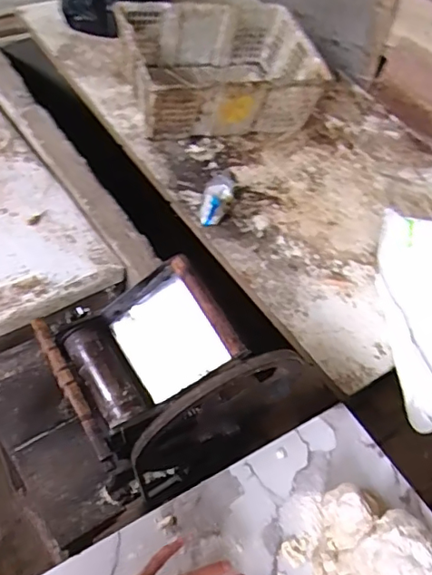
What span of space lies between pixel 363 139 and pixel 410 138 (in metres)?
0.17

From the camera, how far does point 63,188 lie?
1251 mm

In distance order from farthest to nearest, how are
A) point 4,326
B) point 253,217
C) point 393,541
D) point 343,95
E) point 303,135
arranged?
1. point 343,95
2. point 303,135
3. point 253,217
4. point 4,326
5. point 393,541

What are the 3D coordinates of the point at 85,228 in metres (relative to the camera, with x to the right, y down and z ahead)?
(-0.287, -0.130, 1.217)

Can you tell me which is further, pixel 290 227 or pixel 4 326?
pixel 290 227

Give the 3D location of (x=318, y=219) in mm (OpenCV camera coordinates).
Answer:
(241, -161, 1348)

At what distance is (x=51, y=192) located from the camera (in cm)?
124.1

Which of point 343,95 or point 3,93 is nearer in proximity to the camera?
point 3,93

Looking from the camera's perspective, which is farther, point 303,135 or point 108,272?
point 303,135

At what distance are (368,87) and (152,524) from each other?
1.48 meters

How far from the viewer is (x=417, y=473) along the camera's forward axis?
115.1cm

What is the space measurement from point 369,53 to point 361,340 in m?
0.99

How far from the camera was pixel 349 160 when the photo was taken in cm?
152.9

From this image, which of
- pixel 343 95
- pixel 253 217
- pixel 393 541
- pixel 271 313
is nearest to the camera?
pixel 393 541

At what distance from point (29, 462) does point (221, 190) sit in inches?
27.91

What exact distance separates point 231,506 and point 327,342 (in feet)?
1.67

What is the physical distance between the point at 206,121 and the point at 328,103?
437mm

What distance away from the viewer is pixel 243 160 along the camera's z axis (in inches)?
55.67

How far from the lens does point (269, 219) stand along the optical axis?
4.271ft

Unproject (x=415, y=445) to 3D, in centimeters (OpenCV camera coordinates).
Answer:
(42.8, 34.2, 119.2)

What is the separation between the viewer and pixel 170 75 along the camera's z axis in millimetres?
1608

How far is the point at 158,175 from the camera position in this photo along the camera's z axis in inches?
51.50

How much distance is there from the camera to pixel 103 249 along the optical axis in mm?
1172
